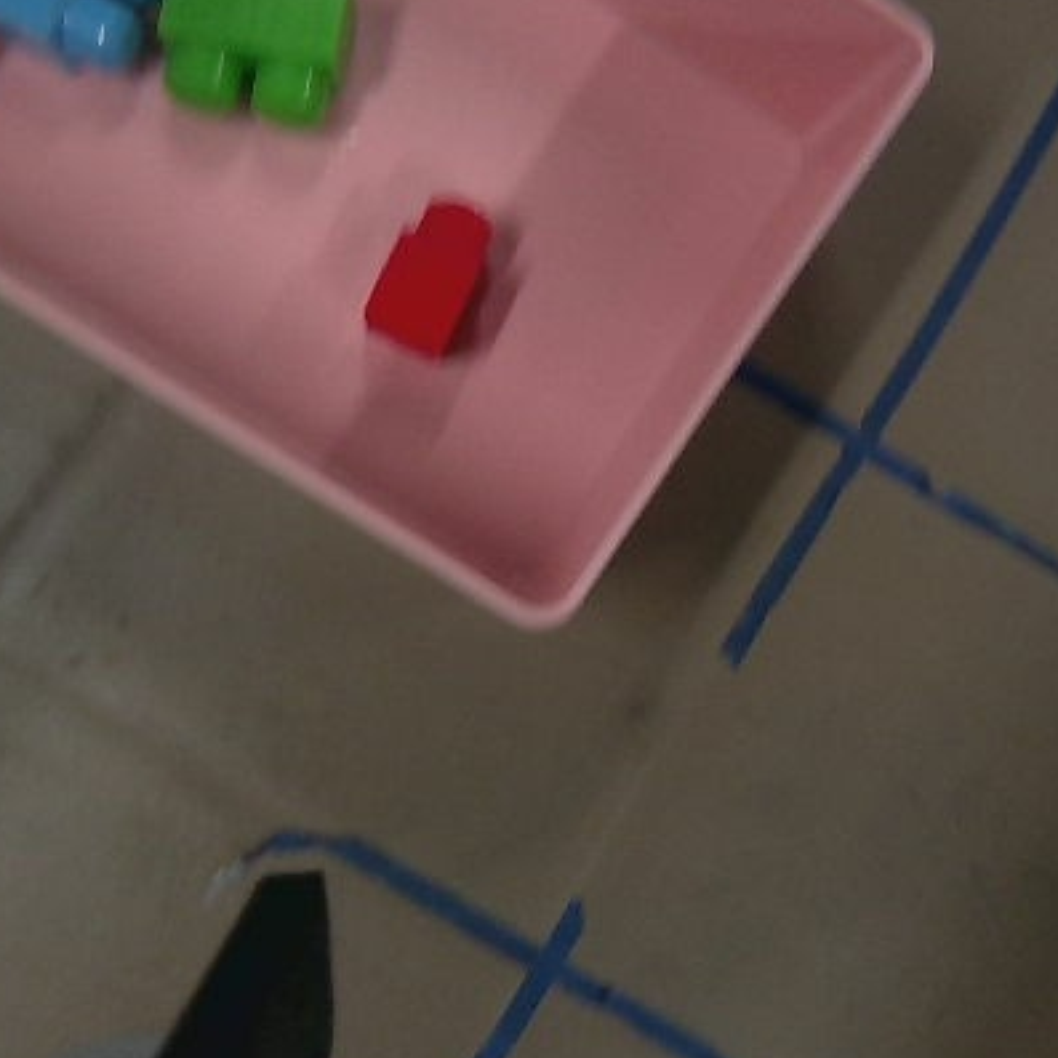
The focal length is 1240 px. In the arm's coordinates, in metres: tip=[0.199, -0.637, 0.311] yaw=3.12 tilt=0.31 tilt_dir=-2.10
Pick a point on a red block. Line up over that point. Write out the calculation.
Red block: pixel (433, 270)
Going straight down, the gripper lands at: (518, 736)
Offset right in the picture ≈ -0.033 m
Offset up in the picture ≈ 0.167 m
Picture right, in the arm's axes = (cos(yaw), sin(yaw)) = (cos(3.12), sin(3.12)) = (-1.000, 0.022)
Picture up, in the arm's axes = (-sin(yaw), cos(yaw)) = (-0.022, -1.000)
Move = offset right × picture right + offset up × picture up = -0.033 × (-1.000, 0.022) + 0.167 × (-0.022, -1.000) = (0.029, -0.168) m
Goal = tip + move = (0.199, -0.637) + (0.029, -0.168) = (0.228, -0.805) m
Length of the move = √(0.029² + (-0.168)²) = 0.170 m
Already lined up (within 0.02 m)? 0.170 ≥ 0.02, so no
